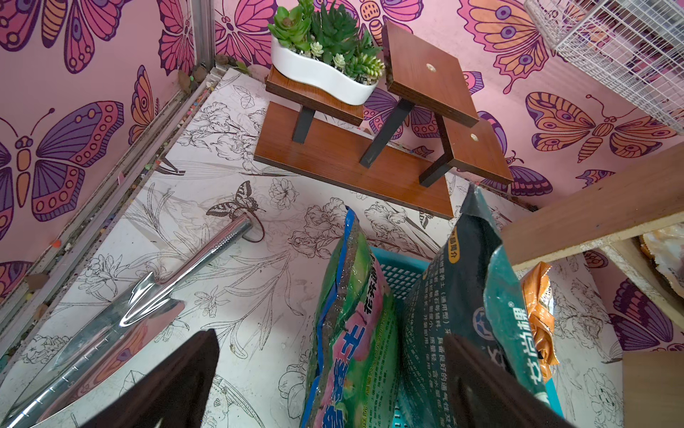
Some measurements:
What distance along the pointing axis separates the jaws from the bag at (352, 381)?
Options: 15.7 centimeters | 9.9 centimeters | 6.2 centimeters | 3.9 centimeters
6.2 centimeters

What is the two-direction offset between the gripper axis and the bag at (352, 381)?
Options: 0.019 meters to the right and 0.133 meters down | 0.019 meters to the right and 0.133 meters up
0.019 meters to the right and 0.133 meters down

